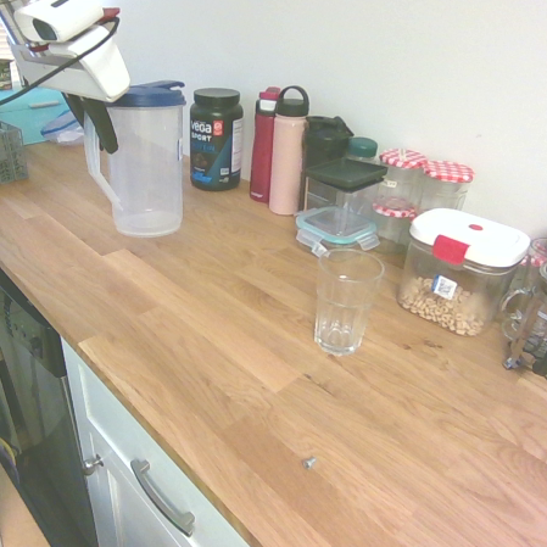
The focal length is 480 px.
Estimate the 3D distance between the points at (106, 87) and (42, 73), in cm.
14.0
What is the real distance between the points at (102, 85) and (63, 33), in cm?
6.4
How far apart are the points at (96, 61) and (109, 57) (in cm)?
1.6
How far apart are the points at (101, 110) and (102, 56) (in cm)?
11.2
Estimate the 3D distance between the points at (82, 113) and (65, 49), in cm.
12.8
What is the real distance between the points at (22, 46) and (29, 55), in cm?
1.3
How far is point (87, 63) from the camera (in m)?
0.520
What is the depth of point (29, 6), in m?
0.513
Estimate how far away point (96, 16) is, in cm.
51.7
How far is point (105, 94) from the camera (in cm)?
54.6
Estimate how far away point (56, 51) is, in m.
0.558
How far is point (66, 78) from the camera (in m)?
0.585
